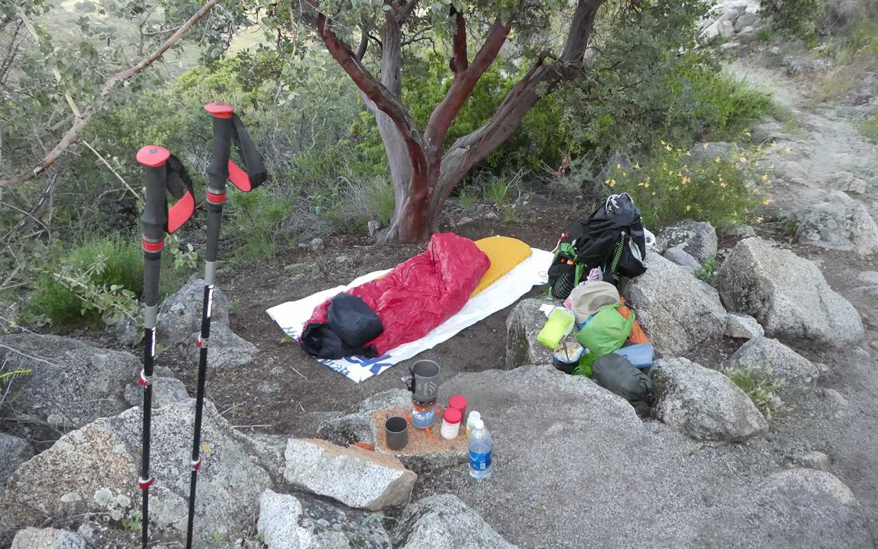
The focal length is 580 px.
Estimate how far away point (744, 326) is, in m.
3.699
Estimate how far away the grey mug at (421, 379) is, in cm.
256.2
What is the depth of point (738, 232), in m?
5.312
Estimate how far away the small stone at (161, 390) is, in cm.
303.5
